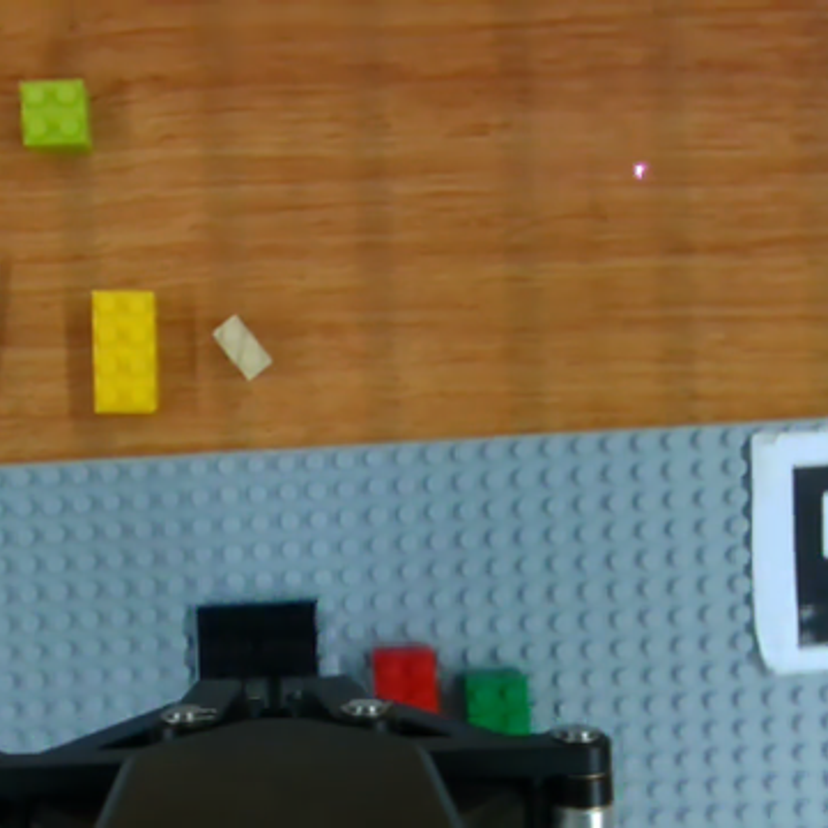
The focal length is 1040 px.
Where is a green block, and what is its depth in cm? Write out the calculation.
Location: (51, 100)
Edge pixels: (56, 81), (56, 150)
Span in the image = 150 − 81 = 69 px
Physical span ≈ 1.7 cm
Depth = focal length × physical span / span in the image = 1040 × 1.7 / 69 = 25.6 cm
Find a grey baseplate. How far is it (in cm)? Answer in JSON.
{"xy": [541, 553], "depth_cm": 28.3}
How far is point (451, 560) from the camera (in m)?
0.283
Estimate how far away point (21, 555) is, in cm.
28.5
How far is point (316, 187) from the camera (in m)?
0.279
